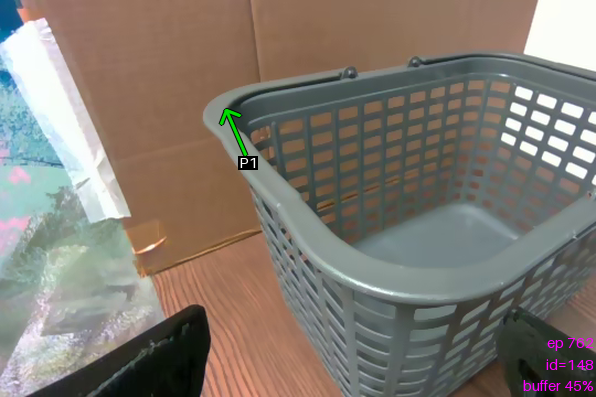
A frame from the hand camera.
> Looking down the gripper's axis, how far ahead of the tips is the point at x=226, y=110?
233 millimetres.
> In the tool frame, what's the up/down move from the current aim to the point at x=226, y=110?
Up 6 millimetres.
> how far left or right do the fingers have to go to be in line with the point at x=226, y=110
Left 105 millimetres.
